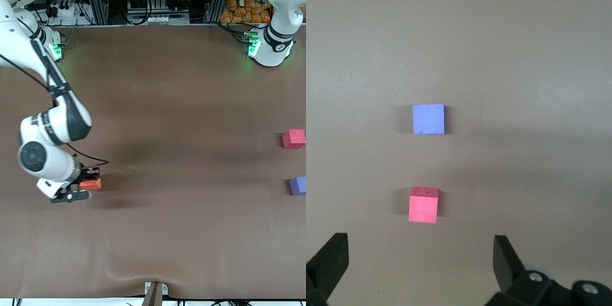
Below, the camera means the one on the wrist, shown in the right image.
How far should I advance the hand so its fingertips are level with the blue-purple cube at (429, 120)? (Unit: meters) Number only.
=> 0.337
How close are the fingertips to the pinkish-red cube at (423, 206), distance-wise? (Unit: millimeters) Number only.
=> 367
